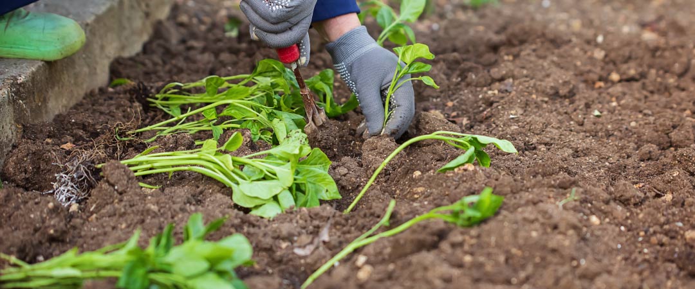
The range from the camera to the seedling leaf located at 497,142 is 3.8 ft.
Along the camera's viewing axis, the bunch of leafy seedling located at 241,103 is 4.3 ft out.
The camera sees the gray gardening glove located at 373,80 at a depth of 4.4 ft.
The garden trowel located at 304,90 and the glove cuff located at 351,45 sit about 0.4 ft from each other.
Looking at point 183,63 and point 523,239, the camera sits closer to point 523,239.
Weighing the glove cuff located at 351,45 against point 661,52 for camera distance, the nearer is the glove cuff located at 351,45.
The bare root of plant located at 76,177 appears at a camera distance of 3.8 ft.
The garden trowel sits 4.2 ft from the camera.
